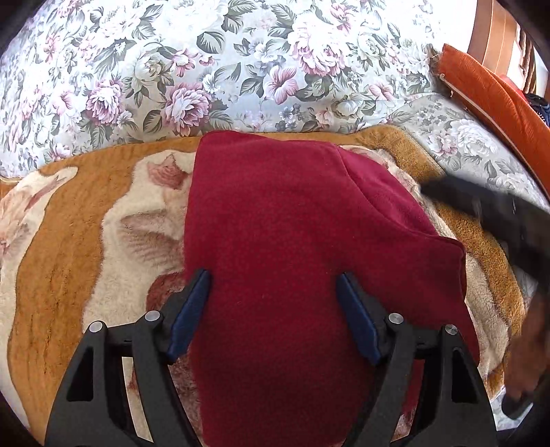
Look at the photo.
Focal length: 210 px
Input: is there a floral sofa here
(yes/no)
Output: yes
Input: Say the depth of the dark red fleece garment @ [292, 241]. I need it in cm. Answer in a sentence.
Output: The dark red fleece garment @ [292, 241] has a depth from the camera of 12.5 centimetres.
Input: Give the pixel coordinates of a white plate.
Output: I'd need a view that shows the white plate, and this one doesn't.
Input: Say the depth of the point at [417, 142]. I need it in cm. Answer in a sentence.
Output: The point at [417, 142] sits 28.4 centimetres from the camera.
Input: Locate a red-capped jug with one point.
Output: I don't see any red-capped jug in this image.
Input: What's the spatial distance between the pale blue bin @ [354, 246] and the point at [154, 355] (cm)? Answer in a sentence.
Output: No pale blue bin in view, so I can't say.
